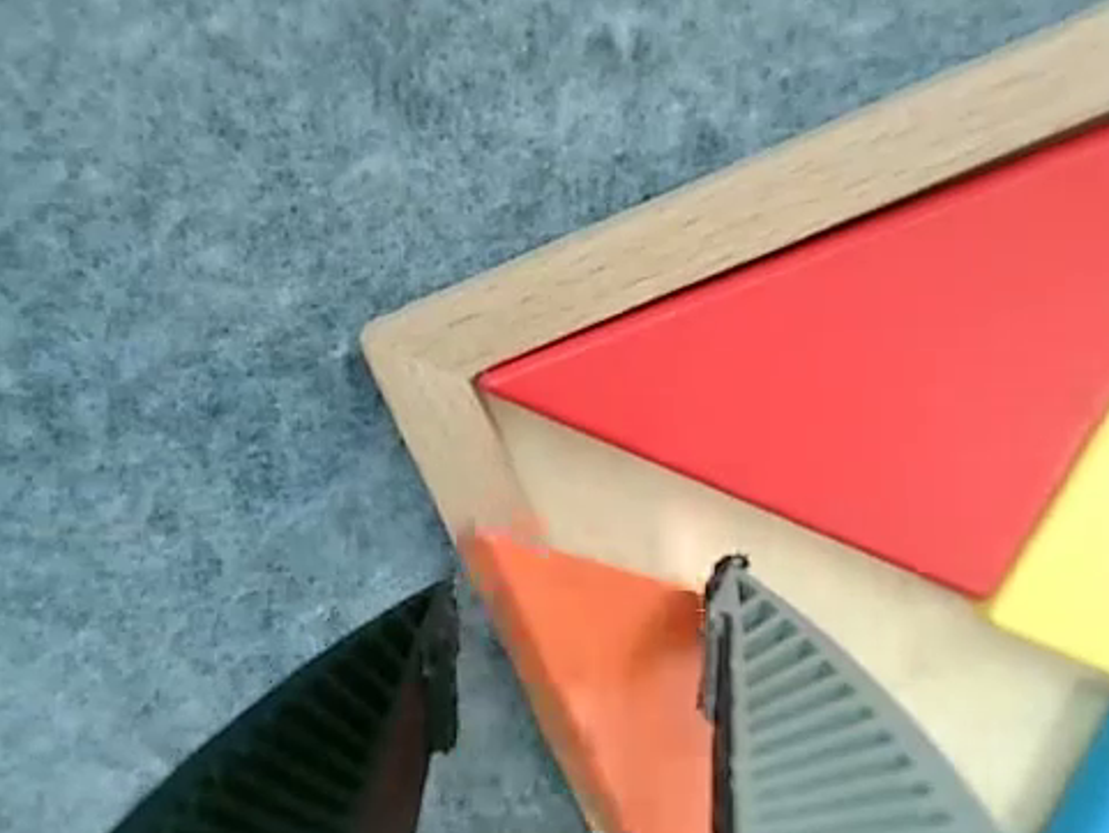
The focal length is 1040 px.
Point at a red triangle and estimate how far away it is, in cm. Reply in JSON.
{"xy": [893, 381], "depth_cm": 12.0}
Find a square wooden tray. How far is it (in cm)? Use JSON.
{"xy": [1011, 709], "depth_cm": 14.1}
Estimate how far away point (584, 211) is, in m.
0.124
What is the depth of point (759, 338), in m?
0.119
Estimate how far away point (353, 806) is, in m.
0.094
